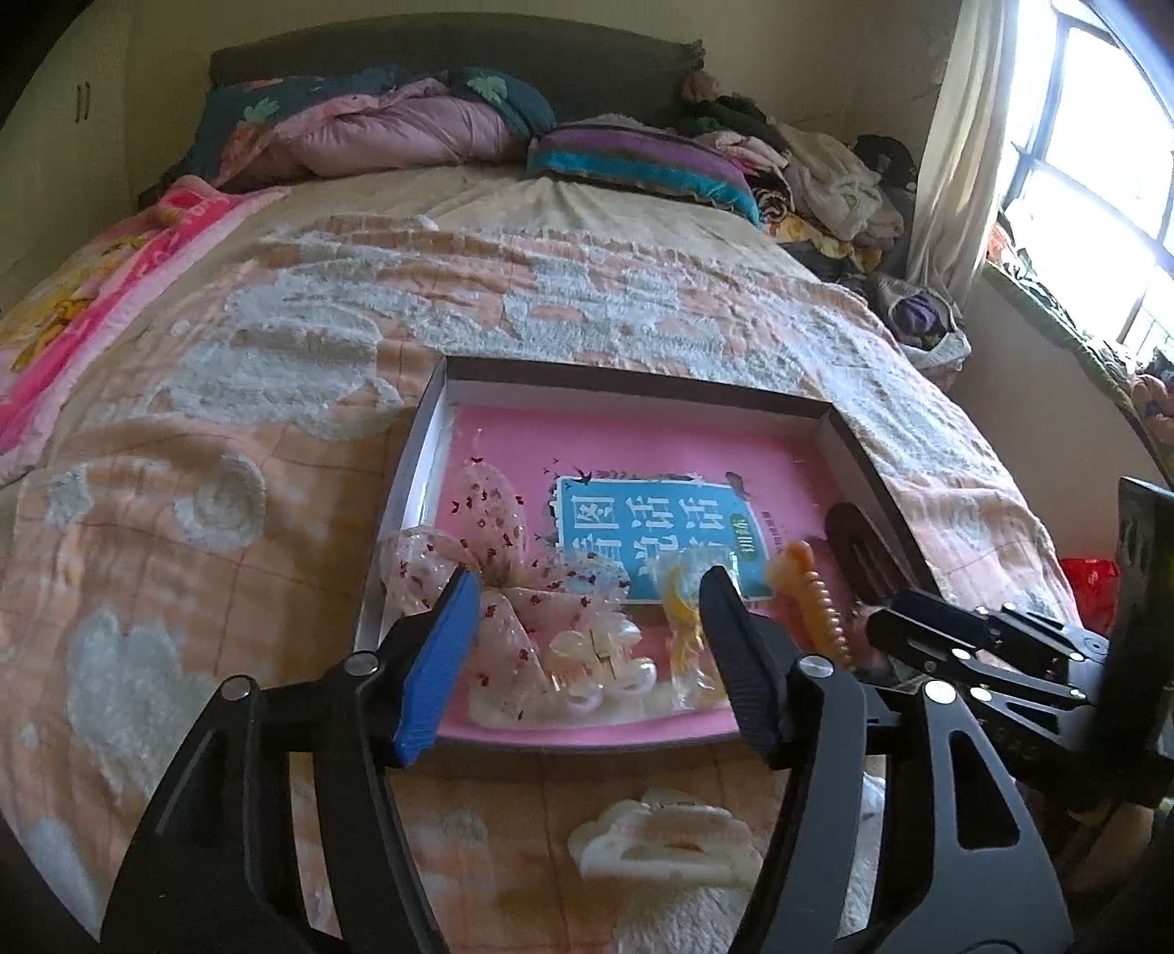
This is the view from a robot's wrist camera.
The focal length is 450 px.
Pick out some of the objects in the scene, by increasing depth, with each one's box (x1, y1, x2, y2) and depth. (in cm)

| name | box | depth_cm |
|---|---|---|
| white hair claw clip | [546, 612, 657, 714] | 16.6 |
| pink shallow box | [354, 357, 933, 751] | 32.2 |
| purple striped pillow | [528, 120, 759, 225] | 89.2 |
| clothes pile | [679, 70, 970, 389] | 124.8 |

